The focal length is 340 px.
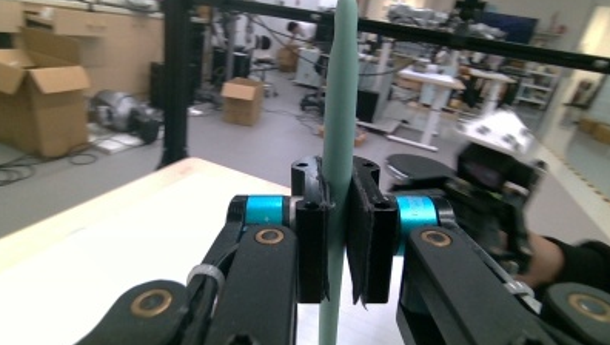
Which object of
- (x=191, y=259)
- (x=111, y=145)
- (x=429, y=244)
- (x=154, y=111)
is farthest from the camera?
(x=154, y=111)

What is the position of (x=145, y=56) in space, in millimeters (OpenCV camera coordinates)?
(-1468, -1071, 3021)

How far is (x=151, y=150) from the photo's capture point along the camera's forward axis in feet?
7.358

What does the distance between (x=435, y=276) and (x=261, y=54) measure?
4.235 m

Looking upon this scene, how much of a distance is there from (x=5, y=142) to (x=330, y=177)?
2.624 m

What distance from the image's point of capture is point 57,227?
46.7 centimetres

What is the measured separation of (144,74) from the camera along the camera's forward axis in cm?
306.3

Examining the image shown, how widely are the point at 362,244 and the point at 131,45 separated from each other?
334.1 cm

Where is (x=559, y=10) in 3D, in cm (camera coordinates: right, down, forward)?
(346.1, -220.8, 453.4)

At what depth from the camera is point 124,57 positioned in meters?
2.789

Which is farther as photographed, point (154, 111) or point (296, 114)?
point (296, 114)

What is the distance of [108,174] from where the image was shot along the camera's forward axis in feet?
6.098

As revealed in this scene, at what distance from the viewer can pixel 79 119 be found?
1994 millimetres

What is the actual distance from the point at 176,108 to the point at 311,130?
6.389ft

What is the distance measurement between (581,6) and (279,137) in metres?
4.607

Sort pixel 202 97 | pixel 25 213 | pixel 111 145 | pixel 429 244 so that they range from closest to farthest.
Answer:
pixel 429 244, pixel 25 213, pixel 111 145, pixel 202 97

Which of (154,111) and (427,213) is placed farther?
(154,111)

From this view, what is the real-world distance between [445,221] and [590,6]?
612.4 centimetres

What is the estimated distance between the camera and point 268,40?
13.433 ft

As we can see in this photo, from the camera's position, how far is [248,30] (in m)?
3.639

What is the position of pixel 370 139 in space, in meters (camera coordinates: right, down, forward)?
(0.630, -0.320, 3.237)

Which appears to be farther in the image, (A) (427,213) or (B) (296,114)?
(B) (296,114)

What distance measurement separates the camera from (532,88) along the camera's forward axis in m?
4.865
